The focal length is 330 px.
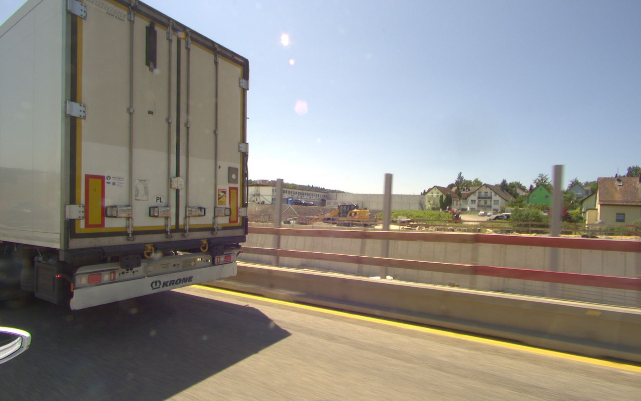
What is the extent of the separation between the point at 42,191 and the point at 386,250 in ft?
32.3

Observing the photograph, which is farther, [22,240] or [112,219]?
[22,240]

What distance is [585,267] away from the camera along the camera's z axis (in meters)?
25.3

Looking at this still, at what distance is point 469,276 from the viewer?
29.3m

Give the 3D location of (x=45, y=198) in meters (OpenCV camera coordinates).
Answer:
(-3.04, -0.09, 3.62)

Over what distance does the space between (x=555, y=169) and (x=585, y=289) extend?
22025mm

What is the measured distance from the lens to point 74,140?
129 inches

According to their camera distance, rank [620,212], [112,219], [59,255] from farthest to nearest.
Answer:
[620,212] → [59,255] → [112,219]

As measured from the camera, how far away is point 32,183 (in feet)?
12.6

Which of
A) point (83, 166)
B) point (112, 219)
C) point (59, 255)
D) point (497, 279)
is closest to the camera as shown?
point (83, 166)

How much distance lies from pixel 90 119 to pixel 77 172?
525 mm

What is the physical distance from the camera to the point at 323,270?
36.4 m

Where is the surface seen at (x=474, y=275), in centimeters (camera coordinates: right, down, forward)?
(1364, 590, 2909)

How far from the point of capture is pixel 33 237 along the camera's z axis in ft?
12.7

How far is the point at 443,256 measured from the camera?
3078 cm

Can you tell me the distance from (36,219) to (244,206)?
247cm

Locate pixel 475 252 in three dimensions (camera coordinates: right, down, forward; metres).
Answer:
(2.45, 0.70, 5.19)

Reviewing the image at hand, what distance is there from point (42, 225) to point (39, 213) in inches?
7.5

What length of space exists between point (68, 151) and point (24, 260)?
8.37ft

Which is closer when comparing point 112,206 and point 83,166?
point 83,166

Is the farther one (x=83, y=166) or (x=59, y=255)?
(x=59, y=255)

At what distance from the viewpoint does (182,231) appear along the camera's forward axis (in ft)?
13.3

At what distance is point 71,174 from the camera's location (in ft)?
10.8
